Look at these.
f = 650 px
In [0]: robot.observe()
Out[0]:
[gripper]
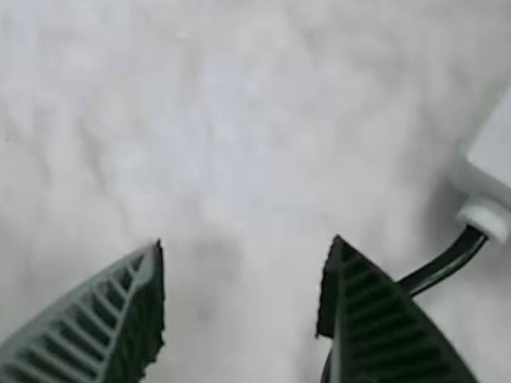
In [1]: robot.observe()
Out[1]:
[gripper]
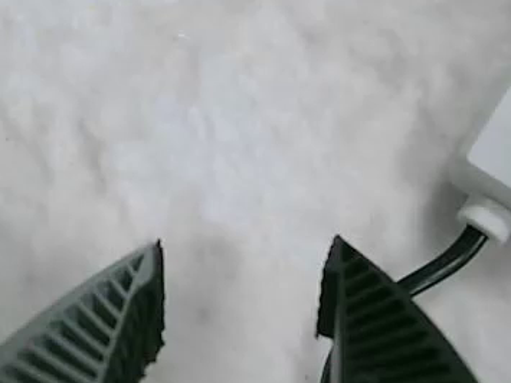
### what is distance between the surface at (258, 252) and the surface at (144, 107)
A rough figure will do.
0.05 m.

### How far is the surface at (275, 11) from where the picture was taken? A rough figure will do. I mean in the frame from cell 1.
0.18 m.

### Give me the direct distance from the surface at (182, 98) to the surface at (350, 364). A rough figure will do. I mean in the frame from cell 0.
0.10 m.

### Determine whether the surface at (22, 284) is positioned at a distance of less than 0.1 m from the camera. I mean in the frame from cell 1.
No.

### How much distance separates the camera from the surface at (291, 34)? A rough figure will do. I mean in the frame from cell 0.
0.18 m.

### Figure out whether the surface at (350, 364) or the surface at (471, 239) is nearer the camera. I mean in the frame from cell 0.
The surface at (350, 364).

